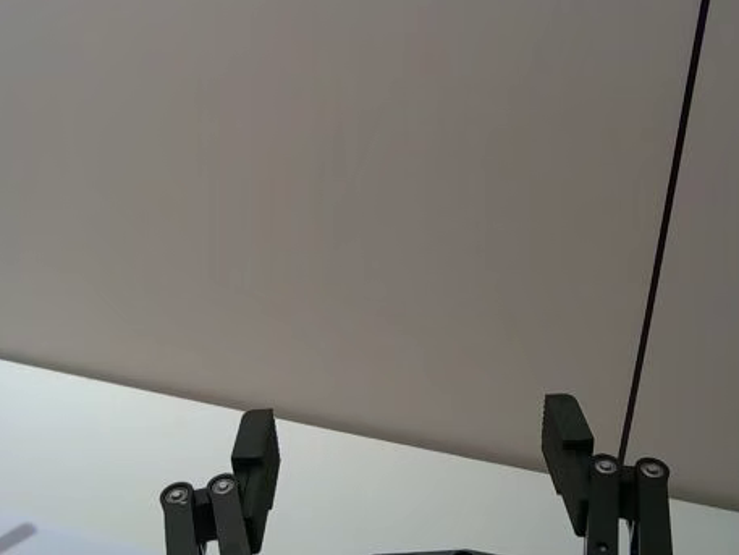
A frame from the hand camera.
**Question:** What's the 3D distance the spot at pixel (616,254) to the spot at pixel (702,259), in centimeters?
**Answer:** Somewhere around 4.6 centimeters.

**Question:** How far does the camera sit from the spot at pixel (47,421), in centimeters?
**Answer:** Approximately 50.9 centimeters.

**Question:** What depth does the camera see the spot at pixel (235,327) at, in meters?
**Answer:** Approximately 0.503 meters.

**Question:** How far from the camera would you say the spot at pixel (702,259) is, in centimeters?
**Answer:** Close to 35.2 centimeters.

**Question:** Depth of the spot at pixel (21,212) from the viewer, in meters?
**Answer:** Roughly 0.533 meters.

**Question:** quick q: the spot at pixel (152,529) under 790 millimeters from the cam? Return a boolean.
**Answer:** true

